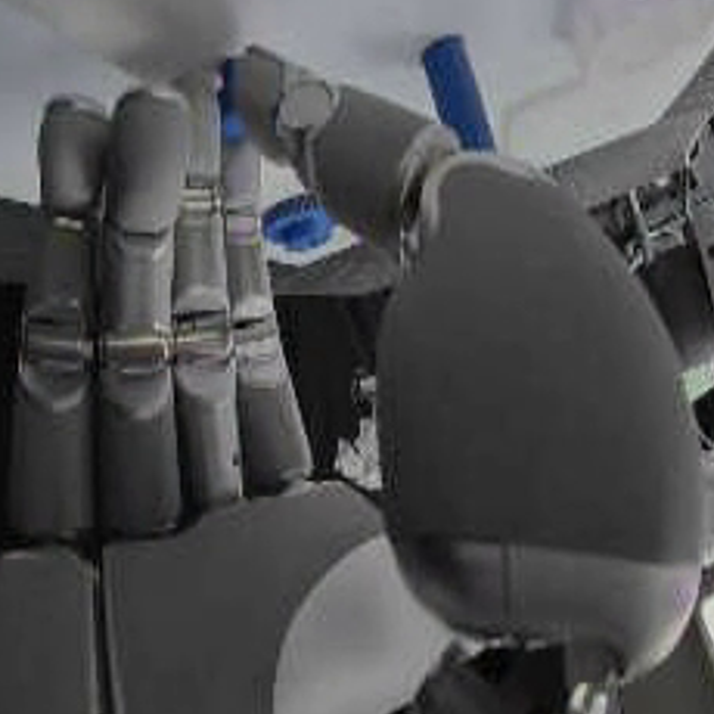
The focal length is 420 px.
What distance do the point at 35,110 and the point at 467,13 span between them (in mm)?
156

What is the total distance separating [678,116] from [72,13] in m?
0.484

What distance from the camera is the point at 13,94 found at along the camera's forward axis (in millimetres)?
93

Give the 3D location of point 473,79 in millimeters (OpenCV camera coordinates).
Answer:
(40, -70, 121)

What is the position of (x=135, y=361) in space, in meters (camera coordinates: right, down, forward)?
(-0.045, 0.002, 0.080)

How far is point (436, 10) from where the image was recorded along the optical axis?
12.0 cm

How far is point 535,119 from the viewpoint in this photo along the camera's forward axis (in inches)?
8.96

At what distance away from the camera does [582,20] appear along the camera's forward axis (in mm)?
142

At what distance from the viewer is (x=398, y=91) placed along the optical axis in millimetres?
166

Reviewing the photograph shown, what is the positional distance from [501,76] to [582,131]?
0.479 feet

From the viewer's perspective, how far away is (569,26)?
0.147 m

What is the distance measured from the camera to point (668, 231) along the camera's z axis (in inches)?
48.22

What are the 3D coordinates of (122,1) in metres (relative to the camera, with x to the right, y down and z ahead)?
(-0.056, -0.066, 0.074)

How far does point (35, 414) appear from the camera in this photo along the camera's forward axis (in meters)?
0.070

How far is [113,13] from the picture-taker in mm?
76
